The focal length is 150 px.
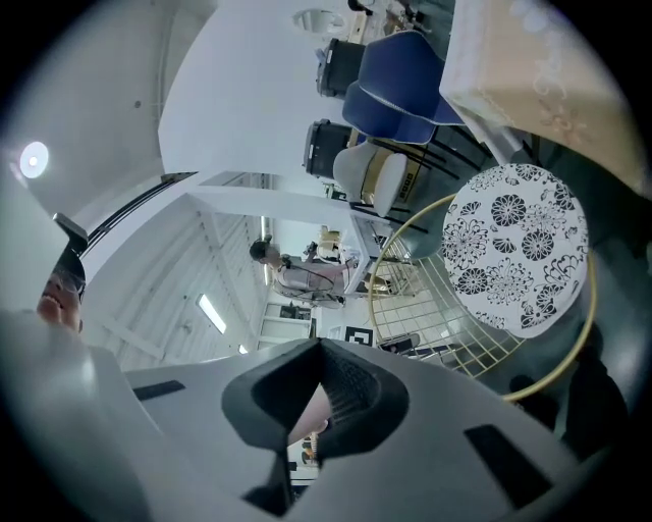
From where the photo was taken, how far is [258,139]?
1.70 m

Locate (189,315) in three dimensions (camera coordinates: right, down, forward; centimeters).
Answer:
(-214.8, 82.8, 197.2)

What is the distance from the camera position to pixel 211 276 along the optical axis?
2555 millimetres

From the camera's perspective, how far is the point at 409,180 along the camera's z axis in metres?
1.21

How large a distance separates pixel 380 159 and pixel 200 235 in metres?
2.63

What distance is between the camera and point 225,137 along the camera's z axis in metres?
1.63

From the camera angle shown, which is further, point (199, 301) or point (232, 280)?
point (232, 280)

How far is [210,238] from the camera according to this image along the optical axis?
92.74 inches

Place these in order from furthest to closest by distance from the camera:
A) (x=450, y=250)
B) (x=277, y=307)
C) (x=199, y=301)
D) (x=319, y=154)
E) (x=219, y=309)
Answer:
1. (x=277, y=307)
2. (x=219, y=309)
3. (x=199, y=301)
4. (x=319, y=154)
5. (x=450, y=250)

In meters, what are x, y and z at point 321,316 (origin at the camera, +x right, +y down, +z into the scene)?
(-0.028, 1.189, 3.405)

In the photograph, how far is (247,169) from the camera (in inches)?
79.51

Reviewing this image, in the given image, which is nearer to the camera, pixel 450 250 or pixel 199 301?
pixel 450 250

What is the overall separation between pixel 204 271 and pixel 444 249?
10.181 feet

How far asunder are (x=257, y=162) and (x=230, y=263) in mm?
2169

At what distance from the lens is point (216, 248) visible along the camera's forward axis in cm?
251.5

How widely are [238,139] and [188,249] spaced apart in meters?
1.75

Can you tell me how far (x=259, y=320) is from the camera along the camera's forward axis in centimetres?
429.9
